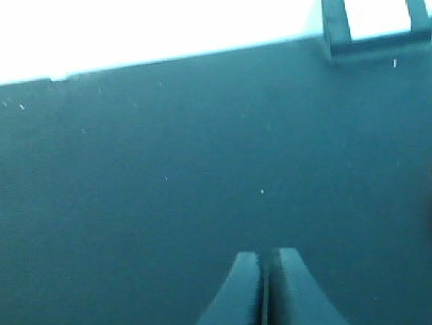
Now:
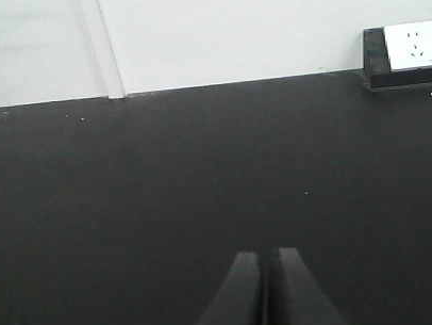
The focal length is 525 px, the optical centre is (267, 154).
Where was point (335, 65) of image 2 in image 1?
[294, 32]
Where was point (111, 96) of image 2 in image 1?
[52, 78]
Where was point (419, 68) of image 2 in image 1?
[381, 36]
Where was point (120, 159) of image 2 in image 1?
[63, 156]
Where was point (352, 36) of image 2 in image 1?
out of view
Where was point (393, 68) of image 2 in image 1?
[353, 37]
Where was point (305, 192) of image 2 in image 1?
[260, 190]
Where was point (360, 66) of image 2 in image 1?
[319, 32]
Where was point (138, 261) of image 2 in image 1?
[82, 283]
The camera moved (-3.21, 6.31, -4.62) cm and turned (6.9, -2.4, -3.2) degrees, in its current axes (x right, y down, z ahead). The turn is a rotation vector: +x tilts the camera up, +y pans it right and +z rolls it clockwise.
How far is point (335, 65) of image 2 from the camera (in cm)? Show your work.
Match in image 1: (294, 32)
Lens distortion: small
With the camera's turn undone = (294, 32) rotated by (-6.9, 2.4, 3.2) degrees = (320, 99)
Disparity in y = 99 - 65 = 34 px
Pixels from centre = 99 - 154 = -55 px
Depth = (focal length · move down - pixels from centre · move ahead) / disparity = (525 · 6.31 - (-55) · (-4.62)) / 34 = (3312.75 - 254.1) / 34 = 3058.65 / 34 = 90.0 cm
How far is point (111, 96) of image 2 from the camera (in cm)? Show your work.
Match in image 1: (52, 78)
Lens distortion: small
With the camera's turn undone = (52, 78) rotated by (-6.9, 2.4, 3.2) degrees = (82, 131)
Disparity in y = 131 - 96 = 35 px
Pixels from centre = 131 - 154 = -23 px
Depth = (focal length · move down - pixels from centre · move ahead) / disparity = (525 · 6.31 - (-23) · (-4.62)) / 35 = (3312.75 - 106.26) / 35 = 3206.49 / 35 = 91.6 cm
